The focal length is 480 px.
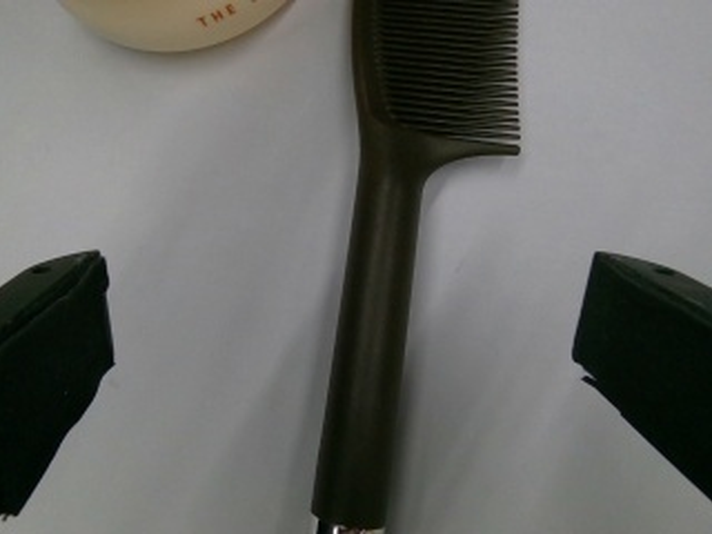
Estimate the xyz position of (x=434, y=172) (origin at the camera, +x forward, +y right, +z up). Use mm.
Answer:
(148, 23, 28)

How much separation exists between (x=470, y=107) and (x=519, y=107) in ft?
0.053

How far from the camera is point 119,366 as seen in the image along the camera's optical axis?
0.146 m

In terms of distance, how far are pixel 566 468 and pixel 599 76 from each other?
0.114 meters

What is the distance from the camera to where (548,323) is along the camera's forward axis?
140mm

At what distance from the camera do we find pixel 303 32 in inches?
6.40

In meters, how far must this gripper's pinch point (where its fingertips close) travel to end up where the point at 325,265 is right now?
0.036

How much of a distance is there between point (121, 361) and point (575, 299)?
0.136 meters

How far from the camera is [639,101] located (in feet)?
0.494

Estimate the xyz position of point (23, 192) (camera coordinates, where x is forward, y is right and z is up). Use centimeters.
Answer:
(16.0, -11.7, 2.6)

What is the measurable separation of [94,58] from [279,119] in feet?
0.249

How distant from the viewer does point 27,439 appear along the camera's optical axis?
0.064m

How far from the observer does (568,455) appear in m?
0.133

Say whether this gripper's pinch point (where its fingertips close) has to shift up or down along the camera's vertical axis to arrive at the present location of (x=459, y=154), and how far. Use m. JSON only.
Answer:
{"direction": "up", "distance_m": 0.035}

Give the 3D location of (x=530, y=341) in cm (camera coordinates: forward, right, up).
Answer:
(13.9, 4.8, -2.1)

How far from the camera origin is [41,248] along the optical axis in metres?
0.155

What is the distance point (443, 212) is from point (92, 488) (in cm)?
13.5

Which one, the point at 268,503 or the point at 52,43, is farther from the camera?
the point at 52,43

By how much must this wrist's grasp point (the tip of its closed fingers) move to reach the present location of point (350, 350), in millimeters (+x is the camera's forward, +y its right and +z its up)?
(18, -1, -20)

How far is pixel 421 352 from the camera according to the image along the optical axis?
14.0 cm

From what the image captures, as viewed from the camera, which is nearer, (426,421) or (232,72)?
(426,421)

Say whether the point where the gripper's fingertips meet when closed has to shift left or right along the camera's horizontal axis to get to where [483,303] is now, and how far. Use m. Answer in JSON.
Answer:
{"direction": "right", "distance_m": 0.037}

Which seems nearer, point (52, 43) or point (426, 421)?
point (426, 421)

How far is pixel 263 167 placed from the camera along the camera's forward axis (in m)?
0.155

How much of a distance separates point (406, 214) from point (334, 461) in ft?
0.226
